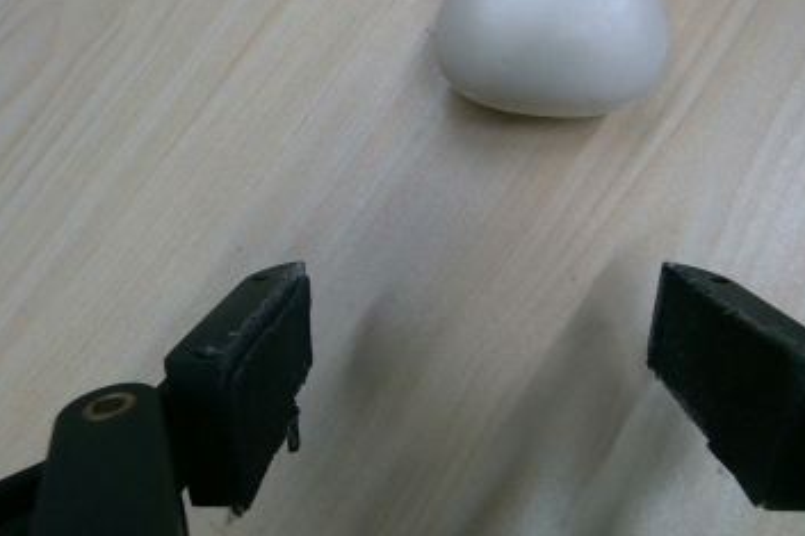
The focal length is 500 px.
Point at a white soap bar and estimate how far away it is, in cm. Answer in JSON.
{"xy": [550, 51], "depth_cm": 10.3}
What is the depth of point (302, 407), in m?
0.12
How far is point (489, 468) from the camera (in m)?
0.11
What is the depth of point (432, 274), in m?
0.12
